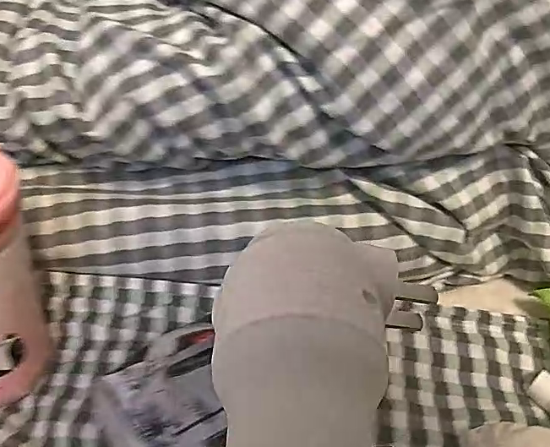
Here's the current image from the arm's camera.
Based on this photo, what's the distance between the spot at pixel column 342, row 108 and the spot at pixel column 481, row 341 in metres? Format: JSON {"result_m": 0.171}
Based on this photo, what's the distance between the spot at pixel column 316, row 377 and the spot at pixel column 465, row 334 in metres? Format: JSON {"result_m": 0.245}
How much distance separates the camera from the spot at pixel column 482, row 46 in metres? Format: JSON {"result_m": 0.267}
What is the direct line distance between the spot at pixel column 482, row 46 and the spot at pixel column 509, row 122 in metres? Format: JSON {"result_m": 0.055}
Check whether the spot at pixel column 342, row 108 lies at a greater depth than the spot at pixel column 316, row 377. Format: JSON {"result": true}
